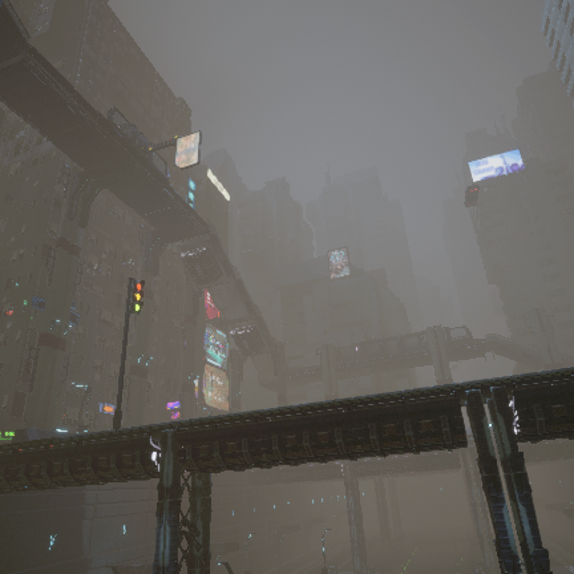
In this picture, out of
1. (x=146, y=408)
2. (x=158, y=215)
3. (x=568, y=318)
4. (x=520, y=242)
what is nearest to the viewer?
(x=158, y=215)

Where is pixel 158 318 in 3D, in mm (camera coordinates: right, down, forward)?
(-18063, 4710, 61115)

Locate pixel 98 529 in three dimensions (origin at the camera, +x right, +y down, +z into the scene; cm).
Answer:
(-1341, 1747, 2993)

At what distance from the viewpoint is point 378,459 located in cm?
4731

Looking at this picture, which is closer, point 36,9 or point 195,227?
point 195,227

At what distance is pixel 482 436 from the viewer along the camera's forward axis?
580 inches

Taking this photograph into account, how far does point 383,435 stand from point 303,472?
1493 inches

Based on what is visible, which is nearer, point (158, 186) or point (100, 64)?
point (158, 186)

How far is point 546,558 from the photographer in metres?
12.6

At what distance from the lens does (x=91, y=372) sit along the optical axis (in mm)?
46264

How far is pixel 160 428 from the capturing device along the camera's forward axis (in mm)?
19363

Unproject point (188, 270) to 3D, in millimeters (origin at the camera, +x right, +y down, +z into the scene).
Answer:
(-12358, -1837, 54570)

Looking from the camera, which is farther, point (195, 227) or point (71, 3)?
point (71, 3)

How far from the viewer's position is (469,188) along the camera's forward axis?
188ft

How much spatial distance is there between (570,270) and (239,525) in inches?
2646

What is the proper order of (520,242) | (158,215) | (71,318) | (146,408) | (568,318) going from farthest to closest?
(520,242) > (568,318) > (146,408) > (158,215) > (71,318)

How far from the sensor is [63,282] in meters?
37.8

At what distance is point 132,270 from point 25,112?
25386 millimetres

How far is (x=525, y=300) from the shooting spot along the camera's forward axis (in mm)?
72909

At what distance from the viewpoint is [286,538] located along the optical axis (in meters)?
58.4

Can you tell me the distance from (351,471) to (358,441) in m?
36.2

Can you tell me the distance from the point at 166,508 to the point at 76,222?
31.2m

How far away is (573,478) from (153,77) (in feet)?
290
